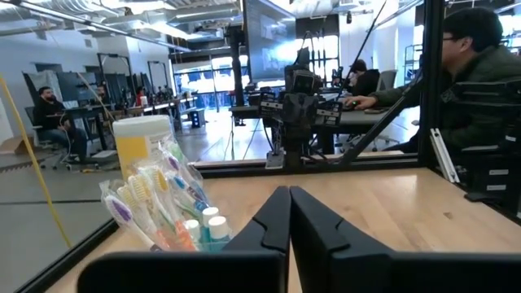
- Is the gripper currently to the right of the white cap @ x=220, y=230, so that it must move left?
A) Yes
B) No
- A) Yes
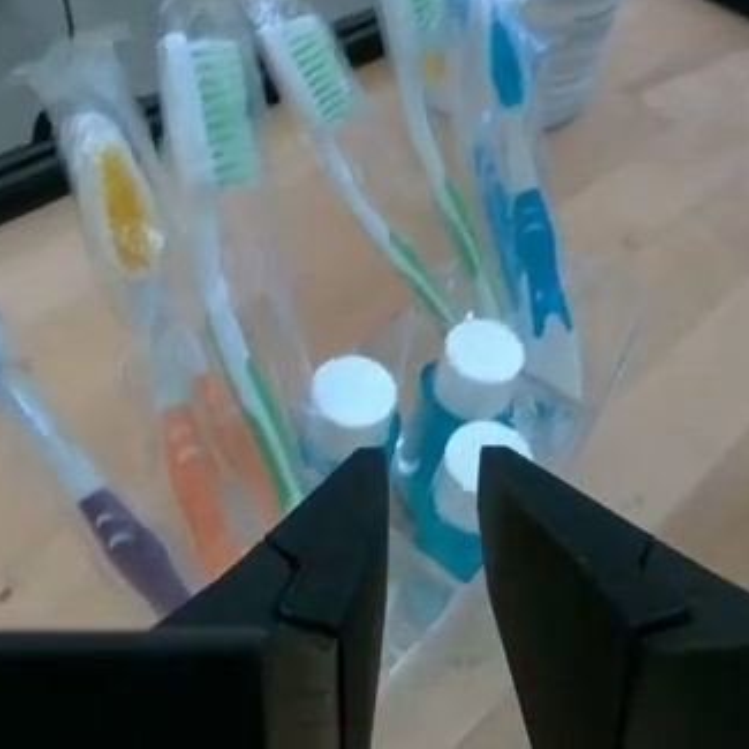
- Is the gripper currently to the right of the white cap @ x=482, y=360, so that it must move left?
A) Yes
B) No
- B) No
